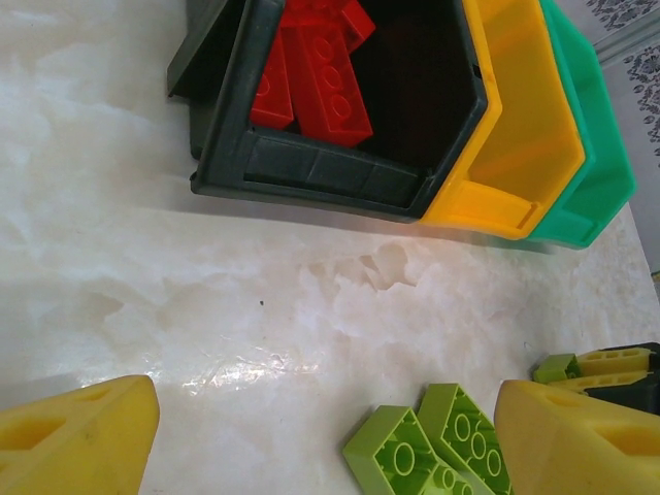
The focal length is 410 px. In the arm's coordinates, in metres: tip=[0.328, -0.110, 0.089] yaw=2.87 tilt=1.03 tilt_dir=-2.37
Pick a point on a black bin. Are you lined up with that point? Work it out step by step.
Black bin: at (309, 175)
Going straight down, the gripper lands at: (193, 402)
Error right in the image ~ 0.020 m
Error up in the image ~ 0.087 m
Image right, in the arm's axes = (cos(yaw), sin(yaw)) = (cos(2.87), sin(2.87)) = (-0.963, 0.268)
Image up, in the arm's axes = (-sin(yaw), cos(yaw)) = (-0.268, -0.963)
Move = error right * image right + error up * image up = 0.020 * (-0.963, 0.268) + 0.087 * (-0.268, -0.963) = (-0.043, -0.078) m
Goal = tip + move = (0.328, -0.110) + (-0.043, -0.078) = (0.285, -0.188) m
Length of the move = sqrt((-0.043)**2 + (-0.078)**2) = 0.089 m
Lined up (within 0.02 m)? 0.089 >= 0.02, so no
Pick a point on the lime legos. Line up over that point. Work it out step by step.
Lime legos: at (413, 454)
Going straight down, the gripper lands at: (193, 402)
Error right in the image ~ 0.094 m
Error up in the image ~ -0.020 m
Image right, in the arm's axes = (cos(yaw), sin(yaw)) = (cos(2.87), sin(2.87)) = (-0.963, 0.268)
Image up, in the arm's axes = (-sin(yaw), cos(yaw)) = (-0.268, -0.963)
Move = error right * image right + error up * image up = 0.094 * (-0.963, 0.268) + (-0.020) * (-0.268, -0.963) = (-0.085, 0.044) m
Goal = tip + move = (0.328, -0.110) + (-0.085, 0.044) = (0.243, -0.066) m
Length of the move = sqrt((-0.085)**2 + 0.044**2) = 0.096 m
Lined up already (within 0.02 m)? 0.096 >= 0.02, so no
